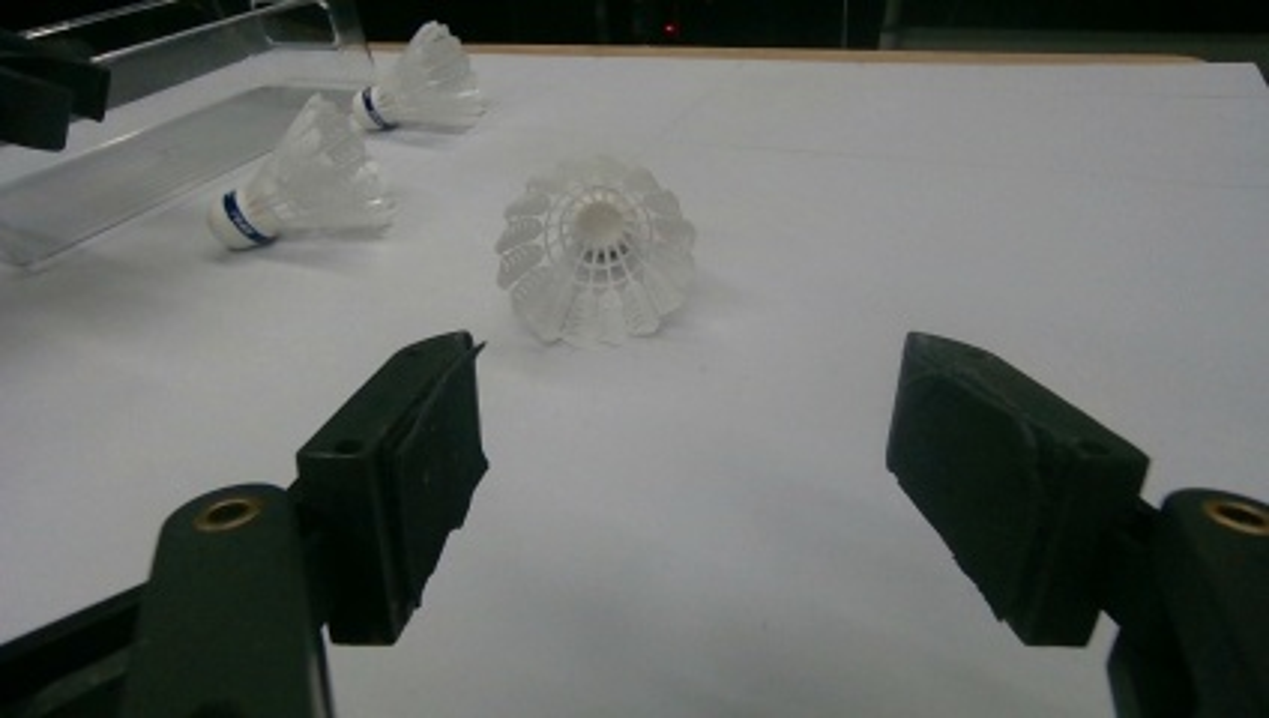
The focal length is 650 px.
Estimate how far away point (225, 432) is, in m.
0.206
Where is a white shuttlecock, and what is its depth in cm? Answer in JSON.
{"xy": [597, 270], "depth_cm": 22.2}
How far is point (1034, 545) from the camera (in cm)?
7.3
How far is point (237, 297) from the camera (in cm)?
27.3
